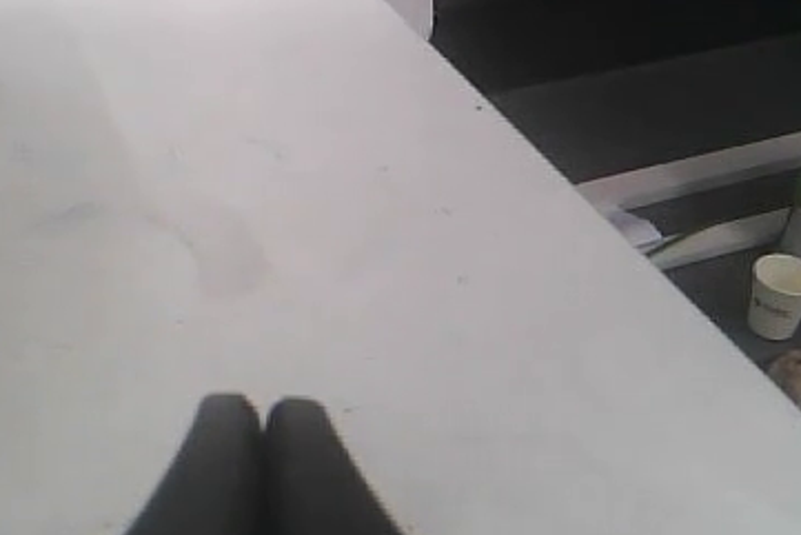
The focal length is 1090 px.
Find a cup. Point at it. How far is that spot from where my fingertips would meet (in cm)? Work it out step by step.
Where the fingertips would meet: pixel (252, 480), depth ≈ 12.0 cm
Cup: pixel (788, 280), depth ≈ 128.0 cm
Ahead = object depth − fingertip depth = 128.0 − 12.0 = 116.0 cm
Right of the fingertips ≈ 61.8 cm
Down from the fingertips ≈ 7.4 cm
Total distance = √(ahead² + right² + down²) = √(116.0² + 61.8² + 7.4²) = 131.6 cm
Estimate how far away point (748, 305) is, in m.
1.345
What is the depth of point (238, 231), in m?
0.409
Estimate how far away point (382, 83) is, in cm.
49.6
